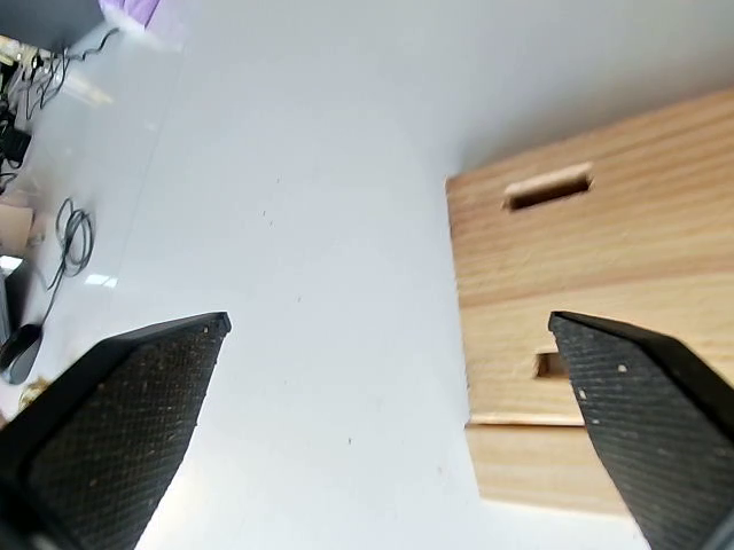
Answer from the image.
depth at point (49, 76) ... 83.2 cm
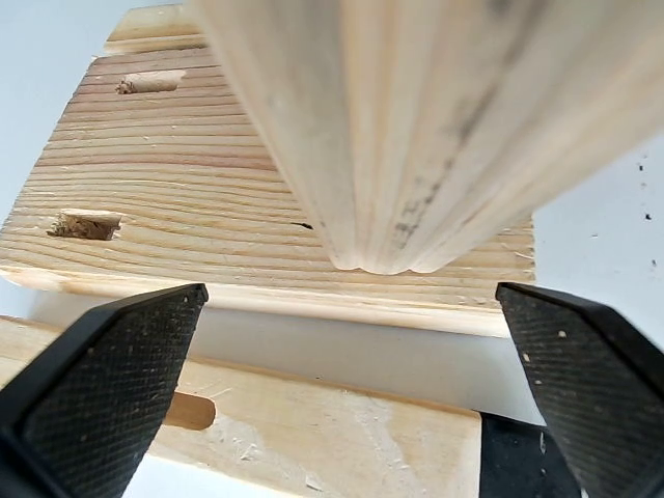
depth at point (516, 184) ... 6.0 cm
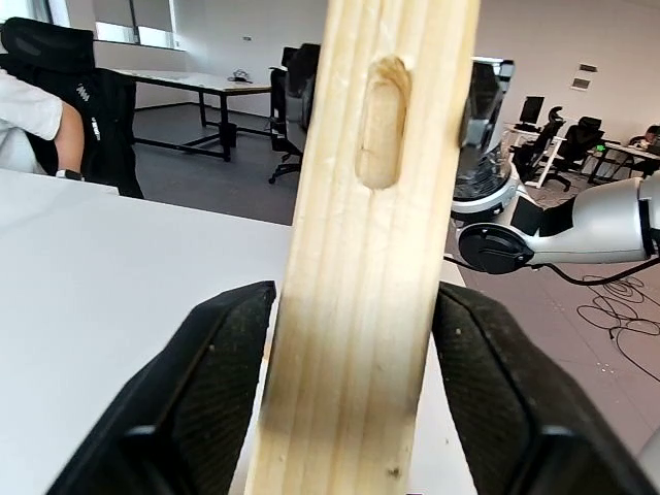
depth at point (358, 297) ... 8.4 cm
